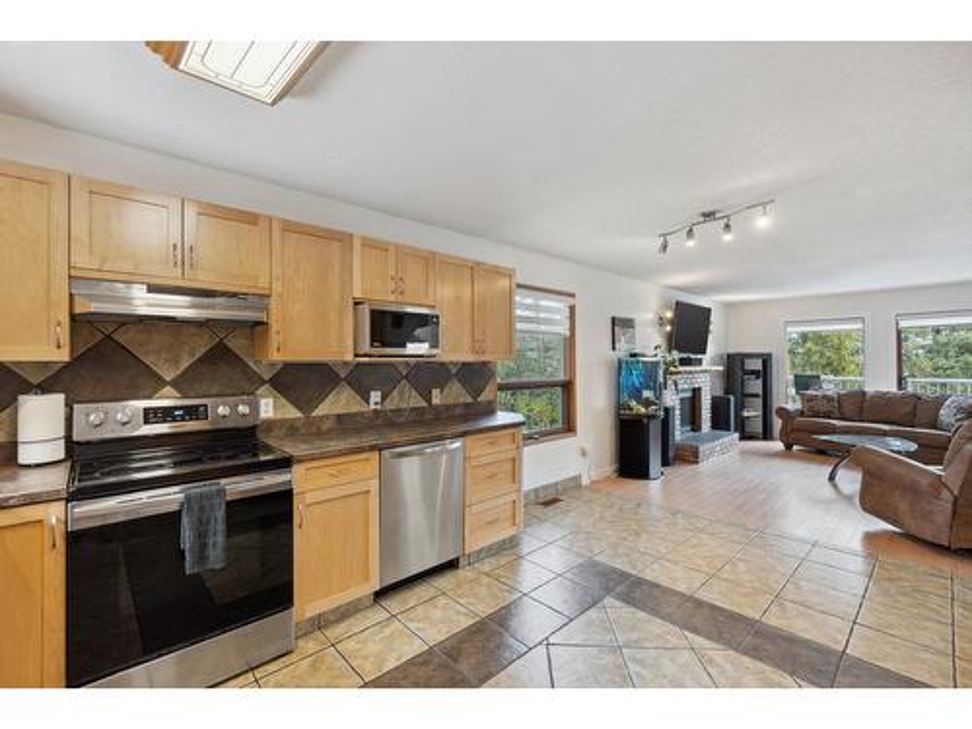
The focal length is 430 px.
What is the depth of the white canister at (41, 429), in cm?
177.2
